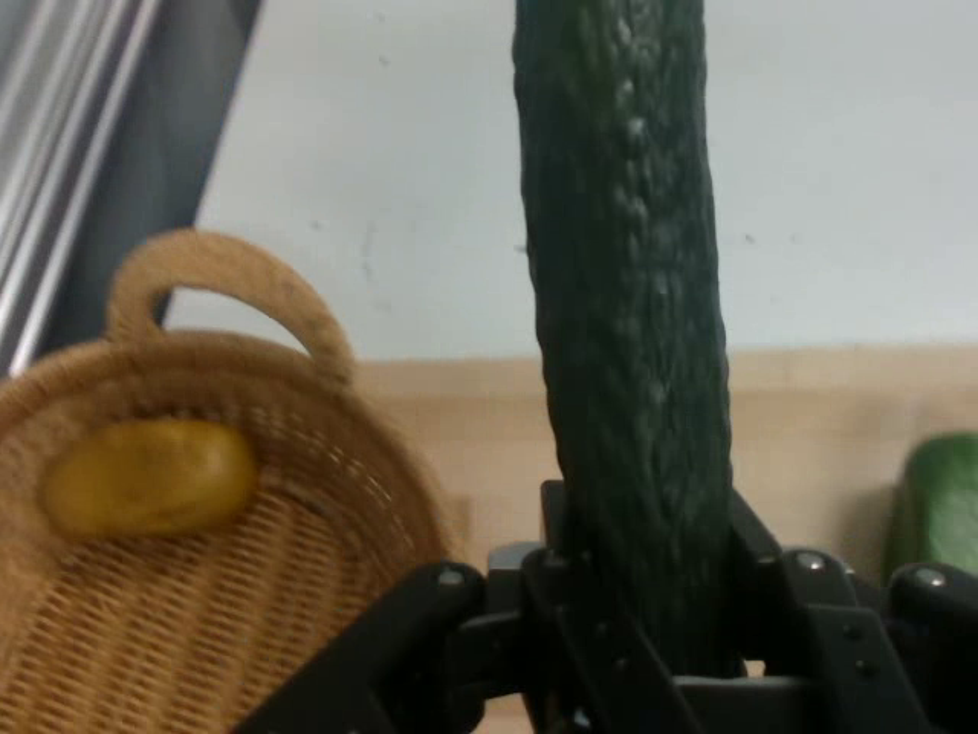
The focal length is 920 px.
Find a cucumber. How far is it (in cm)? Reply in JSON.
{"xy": [627, 352], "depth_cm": 13.6}
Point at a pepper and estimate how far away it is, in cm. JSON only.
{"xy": [935, 506], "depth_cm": 33.4}
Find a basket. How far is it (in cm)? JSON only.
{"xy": [170, 613], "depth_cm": 41.0}
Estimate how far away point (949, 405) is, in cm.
40.6
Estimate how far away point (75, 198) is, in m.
0.51
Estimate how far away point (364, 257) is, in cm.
48.0
